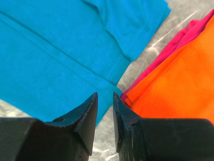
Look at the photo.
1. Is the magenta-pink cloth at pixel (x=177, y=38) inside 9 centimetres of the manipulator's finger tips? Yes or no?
No
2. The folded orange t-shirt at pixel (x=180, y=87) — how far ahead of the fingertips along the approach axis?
2.5 centimetres
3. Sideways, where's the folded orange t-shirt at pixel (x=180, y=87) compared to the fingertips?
Right: 10.1 centimetres
